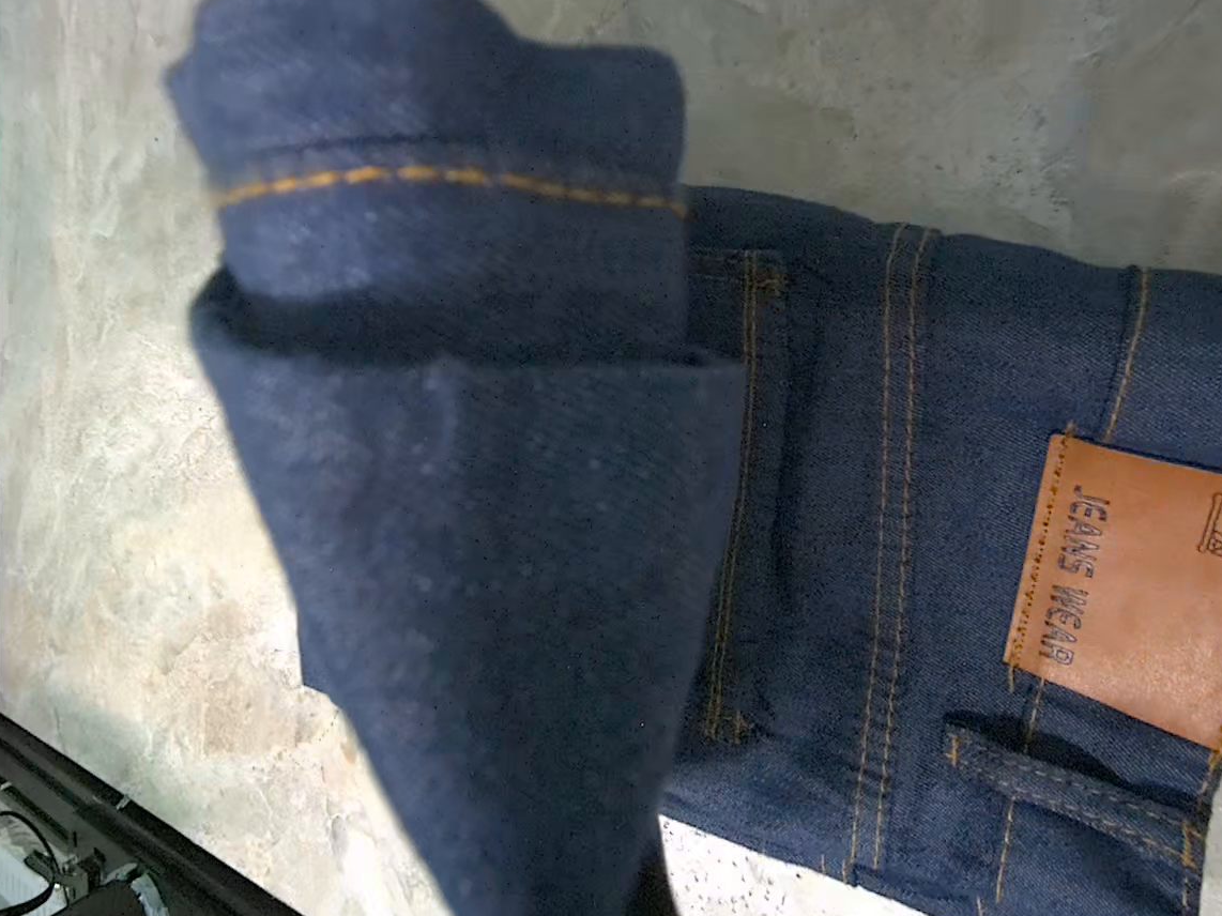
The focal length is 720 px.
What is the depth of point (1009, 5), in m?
0.214
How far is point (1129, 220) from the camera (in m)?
0.199
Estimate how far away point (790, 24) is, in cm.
24.7
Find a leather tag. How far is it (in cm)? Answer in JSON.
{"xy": [1164, 596], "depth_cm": 17.4}
